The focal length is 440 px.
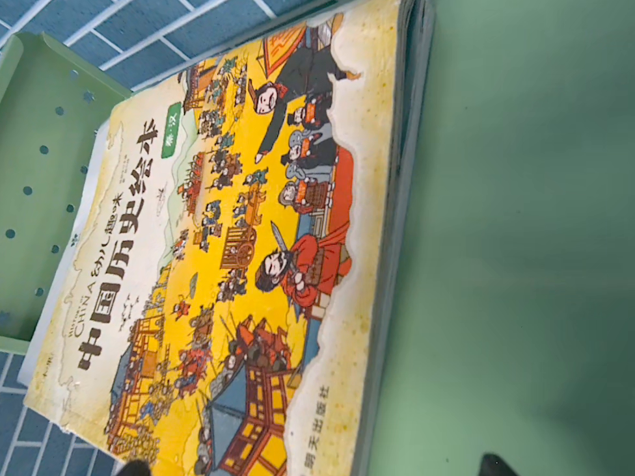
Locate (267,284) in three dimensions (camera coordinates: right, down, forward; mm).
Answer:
(-20, 17, 173)

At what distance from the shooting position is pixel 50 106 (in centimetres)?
31.2

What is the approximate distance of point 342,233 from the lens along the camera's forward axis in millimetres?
157

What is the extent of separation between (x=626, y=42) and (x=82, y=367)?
0.904 ft

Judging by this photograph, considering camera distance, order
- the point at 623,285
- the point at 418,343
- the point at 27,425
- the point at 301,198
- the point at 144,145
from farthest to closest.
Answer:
the point at 27,425
the point at 144,145
the point at 301,198
the point at 418,343
the point at 623,285

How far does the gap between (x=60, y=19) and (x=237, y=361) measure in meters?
0.426

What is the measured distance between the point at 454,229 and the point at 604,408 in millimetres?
61

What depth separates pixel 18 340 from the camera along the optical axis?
0.955 feet

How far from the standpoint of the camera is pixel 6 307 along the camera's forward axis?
11.51 inches

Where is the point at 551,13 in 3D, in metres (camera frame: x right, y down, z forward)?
(0.080, -0.073, 0.152)

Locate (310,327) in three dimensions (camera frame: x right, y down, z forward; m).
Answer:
(-0.003, 0.029, 0.154)

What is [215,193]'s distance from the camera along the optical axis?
0.701ft

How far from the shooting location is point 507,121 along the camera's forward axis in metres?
0.149

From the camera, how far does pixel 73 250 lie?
0.984ft

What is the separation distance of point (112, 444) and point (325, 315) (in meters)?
0.125

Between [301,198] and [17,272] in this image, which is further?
[17,272]

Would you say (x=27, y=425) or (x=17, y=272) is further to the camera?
(x=27, y=425)

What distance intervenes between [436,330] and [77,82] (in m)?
0.320

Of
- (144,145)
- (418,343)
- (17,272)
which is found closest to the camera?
(418,343)

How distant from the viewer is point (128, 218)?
0.262 meters

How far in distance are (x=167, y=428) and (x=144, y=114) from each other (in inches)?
7.53

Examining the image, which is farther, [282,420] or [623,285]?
[282,420]

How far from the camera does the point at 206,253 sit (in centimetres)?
20.4
